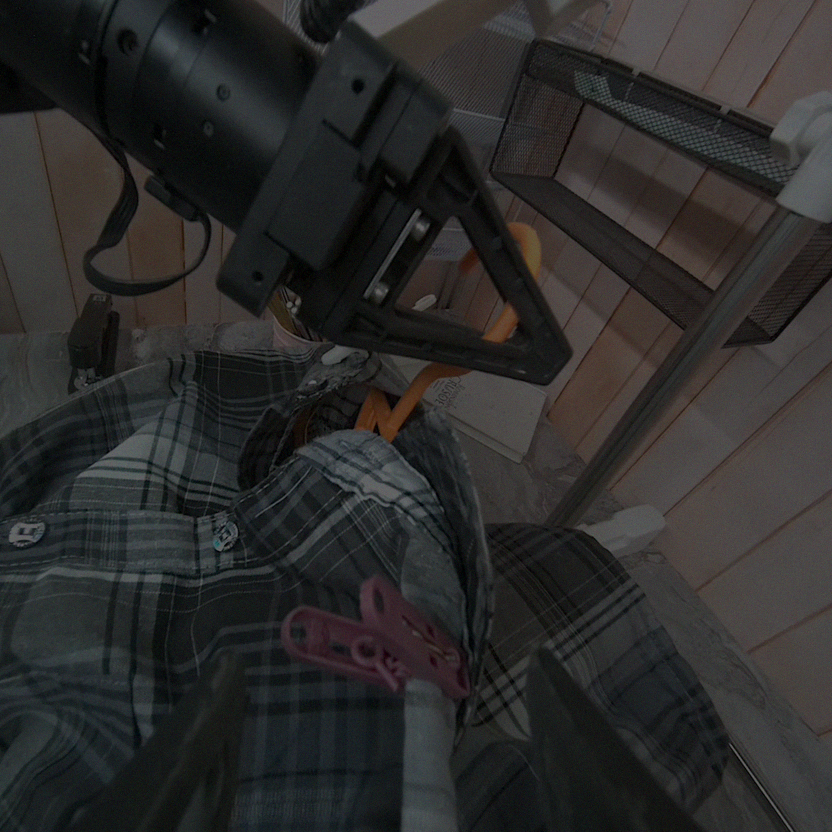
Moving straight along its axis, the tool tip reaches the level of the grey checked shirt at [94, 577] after 7.2 cm.
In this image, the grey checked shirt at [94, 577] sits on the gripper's left.
